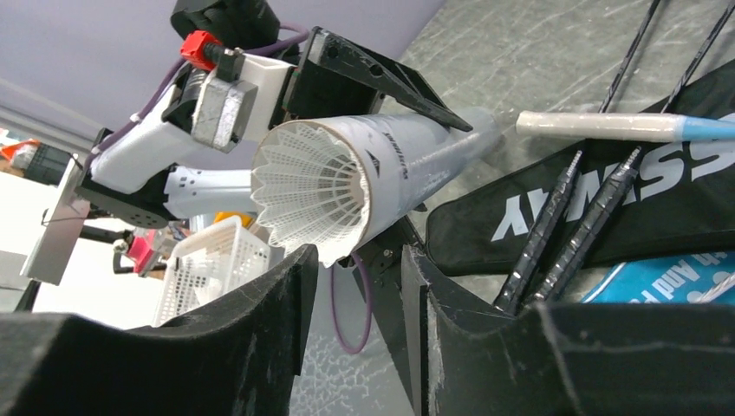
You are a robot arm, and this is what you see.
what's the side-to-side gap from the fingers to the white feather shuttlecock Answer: 1.0 inches to the left
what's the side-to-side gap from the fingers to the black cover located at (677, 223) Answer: 10.6 inches to the right
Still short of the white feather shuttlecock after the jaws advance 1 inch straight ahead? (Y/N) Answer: Y
